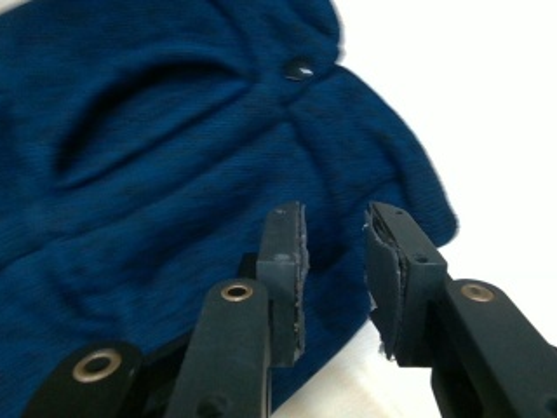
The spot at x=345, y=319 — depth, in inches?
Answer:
About 4.3 inches.
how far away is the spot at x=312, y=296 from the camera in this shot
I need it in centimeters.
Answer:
It's roughly 11.2 centimeters from the lens.
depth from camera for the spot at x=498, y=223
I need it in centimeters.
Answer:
15.8 centimeters or so.
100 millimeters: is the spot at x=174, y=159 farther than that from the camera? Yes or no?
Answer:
Yes.
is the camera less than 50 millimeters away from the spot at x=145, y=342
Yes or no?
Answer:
No.
